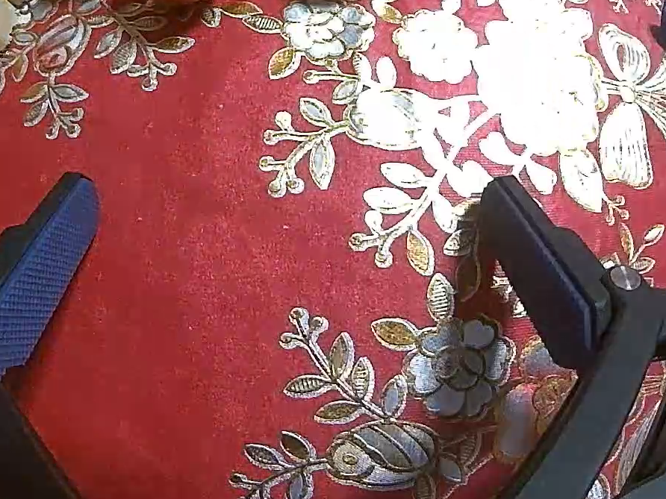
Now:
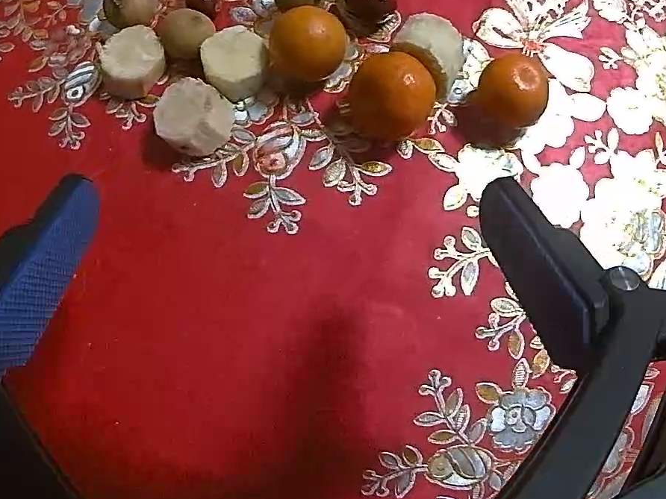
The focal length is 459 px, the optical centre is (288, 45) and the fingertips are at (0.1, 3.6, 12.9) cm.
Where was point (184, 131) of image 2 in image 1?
out of view
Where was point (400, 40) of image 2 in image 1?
out of view
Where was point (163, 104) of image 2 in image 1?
out of view
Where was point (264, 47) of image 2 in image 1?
out of view
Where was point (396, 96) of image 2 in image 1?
out of view
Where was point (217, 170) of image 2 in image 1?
out of view
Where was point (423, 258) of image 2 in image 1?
[249, 146]
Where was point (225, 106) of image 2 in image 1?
[0, 4]
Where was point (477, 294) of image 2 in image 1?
[339, 187]
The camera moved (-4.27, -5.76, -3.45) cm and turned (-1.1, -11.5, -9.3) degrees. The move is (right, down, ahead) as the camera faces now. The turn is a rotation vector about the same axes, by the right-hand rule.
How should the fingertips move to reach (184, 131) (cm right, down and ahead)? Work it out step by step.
Same point in image 1: out of view, so can't triangulate
Depth by eye ~ 17.6 cm
Right of the camera ~ -4.1 cm
Down from the camera ~ 3.4 cm
Offset = (right, down, depth) - fingertips = (-4.1, 3.4, 17.6) - (0.1, 3.6, 12.9) = (-4.2, -0.2, 4.7) cm
Is that point where the fingertips would close? no
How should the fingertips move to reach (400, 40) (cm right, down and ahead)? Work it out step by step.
Same point in image 1: out of view, so can't triangulate
Depth by eye ~ 18.6 cm
Right of the camera ~ 4.7 cm
Down from the camera ~ -0.2 cm
Offset = (right, down, depth) - fingertips = (4.7, -0.2, 18.6) - (0.1, 3.6, 12.9) = (4.6, -3.8, 5.7) cm
Is that point where the fingertips would close? no
